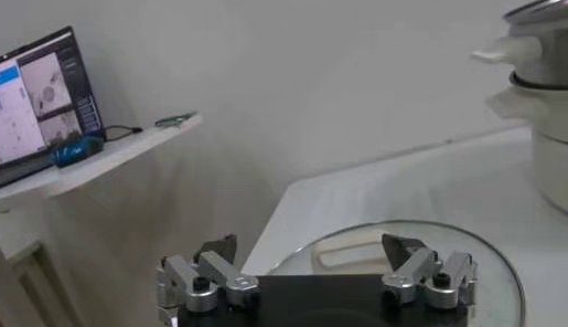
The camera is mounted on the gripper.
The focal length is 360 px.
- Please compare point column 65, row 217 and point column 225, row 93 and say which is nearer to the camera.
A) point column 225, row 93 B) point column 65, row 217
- A)
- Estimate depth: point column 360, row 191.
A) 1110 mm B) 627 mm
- B)
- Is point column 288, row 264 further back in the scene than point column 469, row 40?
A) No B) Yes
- A)
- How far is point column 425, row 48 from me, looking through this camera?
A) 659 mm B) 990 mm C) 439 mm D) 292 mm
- A)
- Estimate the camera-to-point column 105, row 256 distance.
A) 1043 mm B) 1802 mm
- A)
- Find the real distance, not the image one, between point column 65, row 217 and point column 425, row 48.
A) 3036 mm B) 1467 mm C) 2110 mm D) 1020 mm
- D)
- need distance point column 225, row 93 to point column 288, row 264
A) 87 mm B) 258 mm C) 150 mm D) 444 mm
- D)
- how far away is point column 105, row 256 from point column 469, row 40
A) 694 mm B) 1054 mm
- B)
